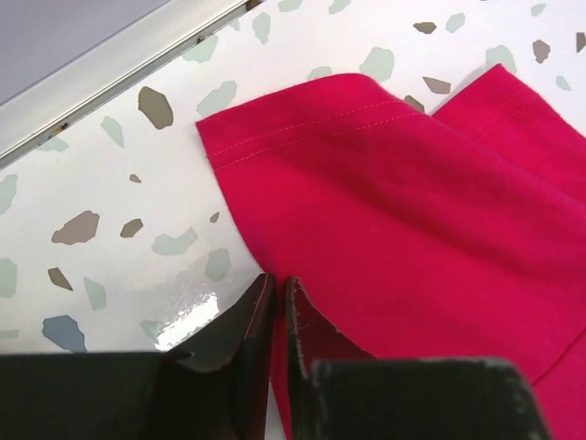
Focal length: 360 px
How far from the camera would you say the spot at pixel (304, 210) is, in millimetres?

It's roughly 153 millimetres from the lens.

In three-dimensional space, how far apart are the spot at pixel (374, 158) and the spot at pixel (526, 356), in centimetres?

It comes to 10.6 centimetres.

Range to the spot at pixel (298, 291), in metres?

About 0.122 metres.

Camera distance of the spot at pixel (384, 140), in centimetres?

It's about 14.8 centimetres away.

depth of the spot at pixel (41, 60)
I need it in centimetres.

The spot at pixel (41, 60) sits about 15.6 centimetres away.

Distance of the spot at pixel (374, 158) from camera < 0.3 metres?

Yep

